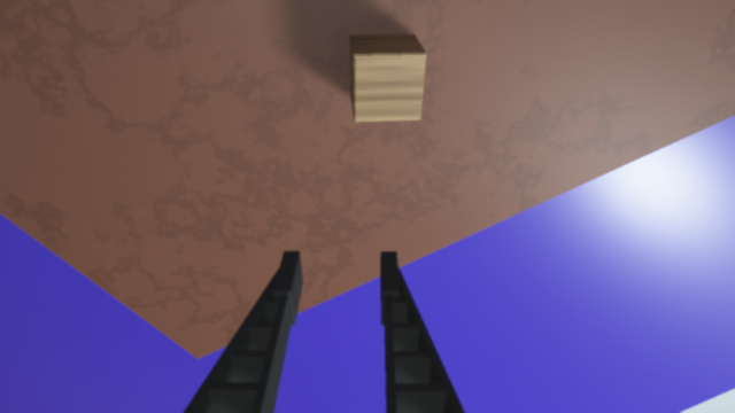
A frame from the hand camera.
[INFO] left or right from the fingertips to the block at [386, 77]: Right
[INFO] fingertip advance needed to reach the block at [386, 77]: 13.5 cm
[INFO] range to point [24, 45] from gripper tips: 24.2 cm
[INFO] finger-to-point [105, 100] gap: 22.0 cm
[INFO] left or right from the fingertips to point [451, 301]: Right
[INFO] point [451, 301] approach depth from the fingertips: 19.3 cm
